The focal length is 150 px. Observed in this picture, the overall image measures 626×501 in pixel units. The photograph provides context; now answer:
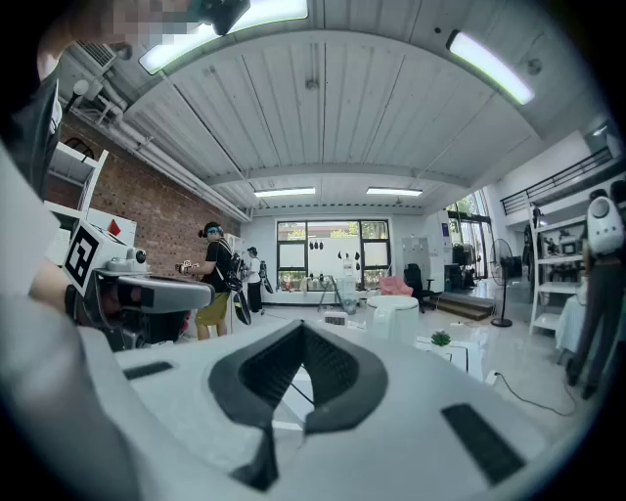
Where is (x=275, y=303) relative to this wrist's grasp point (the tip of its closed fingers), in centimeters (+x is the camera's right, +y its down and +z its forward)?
(-86.9, 150.5, 402.9)

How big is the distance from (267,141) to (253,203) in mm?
2293

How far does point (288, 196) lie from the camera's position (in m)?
3.620

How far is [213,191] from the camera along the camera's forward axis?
2.526 meters

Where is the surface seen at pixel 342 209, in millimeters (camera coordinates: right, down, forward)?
(1099, -1195, 4184)

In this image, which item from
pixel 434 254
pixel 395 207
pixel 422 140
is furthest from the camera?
pixel 395 207

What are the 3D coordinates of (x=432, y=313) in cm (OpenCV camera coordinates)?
(276.9, 137.2, 248.1)

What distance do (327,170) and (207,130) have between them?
6.255 feet

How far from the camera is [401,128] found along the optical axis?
1.433m

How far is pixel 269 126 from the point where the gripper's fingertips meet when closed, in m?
2.265

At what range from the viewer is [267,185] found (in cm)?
305.6

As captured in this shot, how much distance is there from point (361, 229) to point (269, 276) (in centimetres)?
314.2

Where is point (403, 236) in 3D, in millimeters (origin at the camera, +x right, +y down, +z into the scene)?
(2979, -432, 3999)

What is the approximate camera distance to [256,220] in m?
4.459

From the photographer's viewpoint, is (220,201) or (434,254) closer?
(220,201)

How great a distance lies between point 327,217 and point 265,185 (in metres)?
2.126

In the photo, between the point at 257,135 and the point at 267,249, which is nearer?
the point at 257,135

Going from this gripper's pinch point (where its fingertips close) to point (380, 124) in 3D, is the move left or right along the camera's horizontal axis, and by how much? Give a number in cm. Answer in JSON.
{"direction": "right", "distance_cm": 98.6}

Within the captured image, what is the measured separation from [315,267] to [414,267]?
9.033ft

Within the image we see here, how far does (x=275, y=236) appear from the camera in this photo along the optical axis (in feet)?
14.389

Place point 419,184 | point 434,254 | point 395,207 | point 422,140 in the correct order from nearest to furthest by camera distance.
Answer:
point 422,140
point 419,184
point 434,254
point 395,207

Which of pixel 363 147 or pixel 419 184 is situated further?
pixel 419 184

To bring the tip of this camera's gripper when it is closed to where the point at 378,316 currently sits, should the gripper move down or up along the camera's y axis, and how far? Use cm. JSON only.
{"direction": "down", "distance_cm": 8.2}

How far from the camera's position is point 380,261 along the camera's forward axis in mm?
4263

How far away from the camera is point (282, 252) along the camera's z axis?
455.0 cm

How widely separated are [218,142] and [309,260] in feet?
11.966

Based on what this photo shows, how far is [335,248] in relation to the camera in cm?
444.1
